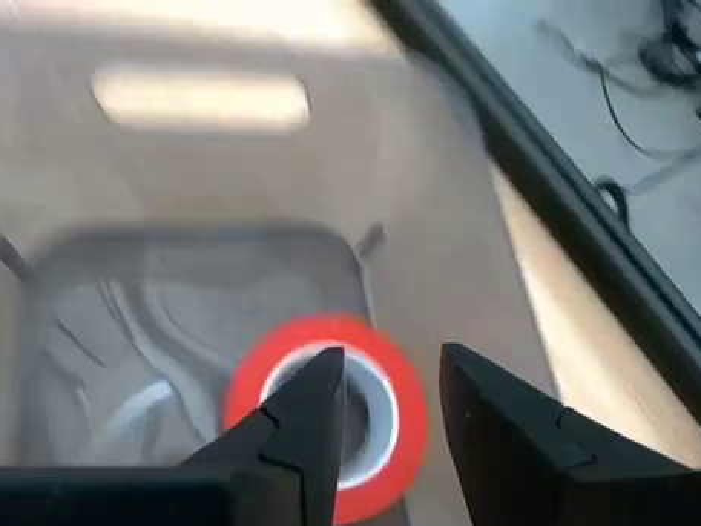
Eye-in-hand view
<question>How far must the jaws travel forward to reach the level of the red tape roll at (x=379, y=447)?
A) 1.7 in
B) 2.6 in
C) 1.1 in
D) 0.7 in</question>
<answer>C)</answer>
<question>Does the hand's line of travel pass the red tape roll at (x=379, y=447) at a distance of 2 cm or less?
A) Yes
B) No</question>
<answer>B)</answer>
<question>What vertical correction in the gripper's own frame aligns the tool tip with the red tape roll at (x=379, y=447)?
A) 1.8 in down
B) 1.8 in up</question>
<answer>A)</answer>
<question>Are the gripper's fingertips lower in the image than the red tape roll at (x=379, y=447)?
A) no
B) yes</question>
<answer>A)</answer>
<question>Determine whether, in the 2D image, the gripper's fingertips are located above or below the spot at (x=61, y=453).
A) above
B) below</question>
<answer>A)</answer>
